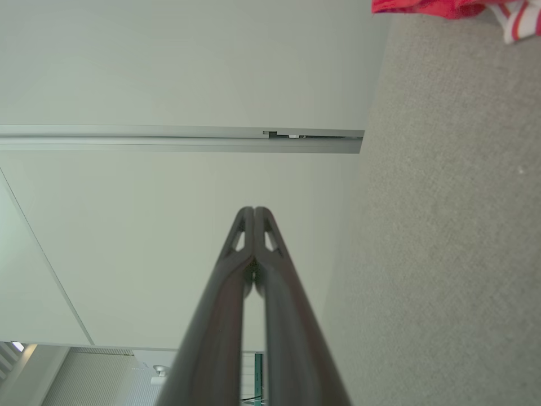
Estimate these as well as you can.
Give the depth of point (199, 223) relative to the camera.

Approximately 84.6 cm.

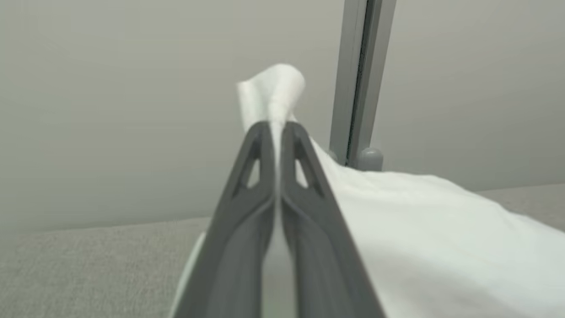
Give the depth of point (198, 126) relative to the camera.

Approximately 55.1 cm.

